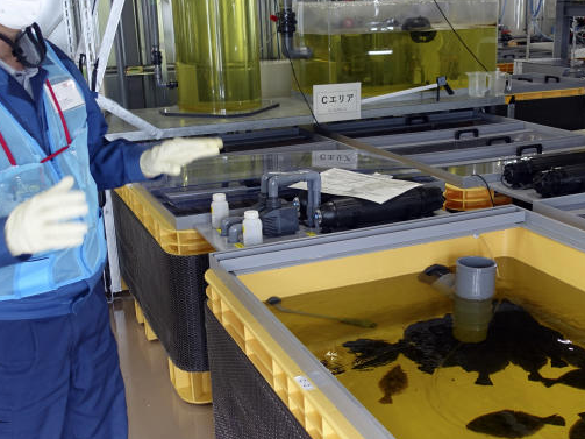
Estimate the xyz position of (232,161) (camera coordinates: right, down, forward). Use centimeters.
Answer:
(-24, -23, 298)

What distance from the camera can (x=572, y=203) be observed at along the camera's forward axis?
84.4 inches

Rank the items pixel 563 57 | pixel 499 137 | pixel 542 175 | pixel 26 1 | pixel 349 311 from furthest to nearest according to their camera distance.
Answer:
pixel 563 57, pixel 499 137, pixel 542 175, pixel 349 311, pixel 26 1

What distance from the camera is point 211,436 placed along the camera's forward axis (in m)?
2.55

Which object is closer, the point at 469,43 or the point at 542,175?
the point at 542,175

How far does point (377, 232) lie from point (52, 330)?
0.83 m

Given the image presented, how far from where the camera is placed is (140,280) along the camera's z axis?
3.05m

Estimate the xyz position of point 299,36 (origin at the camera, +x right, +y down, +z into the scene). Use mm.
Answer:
(39, -933, 3791)

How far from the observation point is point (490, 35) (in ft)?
12.4

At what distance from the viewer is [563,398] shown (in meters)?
1.56

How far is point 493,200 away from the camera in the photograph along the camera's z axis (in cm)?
237

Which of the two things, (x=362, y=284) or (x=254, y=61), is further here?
(x=254, y=61)

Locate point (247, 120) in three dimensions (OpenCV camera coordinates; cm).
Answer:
(-19, -42, 320)

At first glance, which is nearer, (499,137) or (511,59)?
(499,137)

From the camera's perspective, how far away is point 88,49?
130 inches

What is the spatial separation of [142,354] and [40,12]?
1900mm

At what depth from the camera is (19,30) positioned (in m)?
1.55

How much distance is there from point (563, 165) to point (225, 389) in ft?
4.18

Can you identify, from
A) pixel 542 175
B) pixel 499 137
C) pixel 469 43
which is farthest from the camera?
pixel 469 43

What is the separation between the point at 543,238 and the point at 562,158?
0.56 metres

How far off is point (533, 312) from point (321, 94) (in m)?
1.59

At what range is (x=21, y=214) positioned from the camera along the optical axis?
1280 millimetres

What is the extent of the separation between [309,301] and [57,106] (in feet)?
2.41
